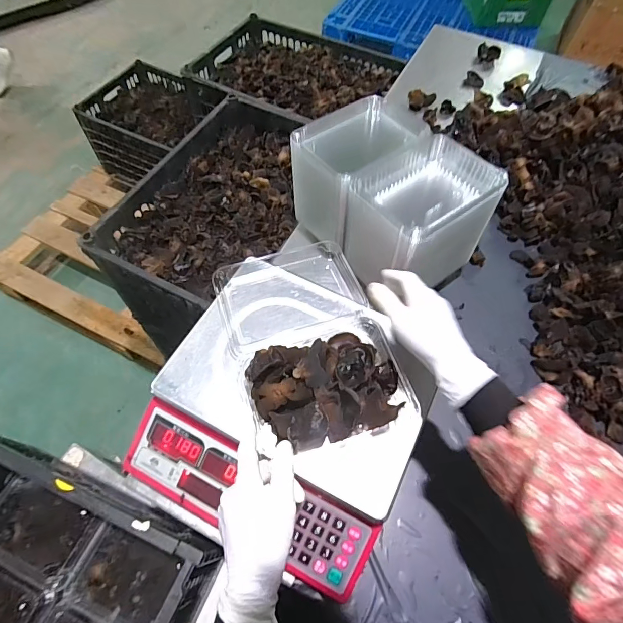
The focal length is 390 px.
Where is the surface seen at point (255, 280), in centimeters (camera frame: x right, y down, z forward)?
(-7.3, -4.1, 51.7)

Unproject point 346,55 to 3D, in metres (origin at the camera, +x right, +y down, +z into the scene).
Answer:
(0.100, -0.734, 1.122)

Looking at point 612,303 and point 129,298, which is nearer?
point 612,303

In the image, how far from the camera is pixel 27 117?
6.166ft

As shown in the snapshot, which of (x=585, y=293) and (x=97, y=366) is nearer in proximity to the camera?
(x=585, y=293)

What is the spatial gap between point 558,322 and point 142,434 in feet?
1.965

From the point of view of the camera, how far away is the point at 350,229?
0.565m

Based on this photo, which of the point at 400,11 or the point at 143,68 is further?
the point at 400,11

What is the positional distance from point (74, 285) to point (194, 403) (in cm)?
128.1

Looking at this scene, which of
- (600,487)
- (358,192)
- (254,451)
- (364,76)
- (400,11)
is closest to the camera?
(600,487)

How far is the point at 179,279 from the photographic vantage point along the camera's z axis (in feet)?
2.471

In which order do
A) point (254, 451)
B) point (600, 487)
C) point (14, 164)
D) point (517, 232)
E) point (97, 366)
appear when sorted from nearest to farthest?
point (600, 487) < point (254, 451) < point (517, 232) < point (97, 366) < point (14, 164)

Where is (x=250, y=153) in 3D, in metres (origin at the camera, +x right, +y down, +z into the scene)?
(-0.146, -0.379, 0.940)

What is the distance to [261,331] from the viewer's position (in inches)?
18.90

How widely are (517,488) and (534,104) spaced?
0.879 meters

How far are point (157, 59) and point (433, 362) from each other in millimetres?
2468

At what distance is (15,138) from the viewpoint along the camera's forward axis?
6.029 feet

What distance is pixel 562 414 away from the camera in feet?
1.051

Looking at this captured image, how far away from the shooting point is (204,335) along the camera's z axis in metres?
0.476

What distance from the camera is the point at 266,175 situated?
883 millimetres

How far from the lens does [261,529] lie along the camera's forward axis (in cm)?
32.7

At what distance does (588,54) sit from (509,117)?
2.046 metres

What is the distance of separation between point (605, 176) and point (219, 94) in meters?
0.877
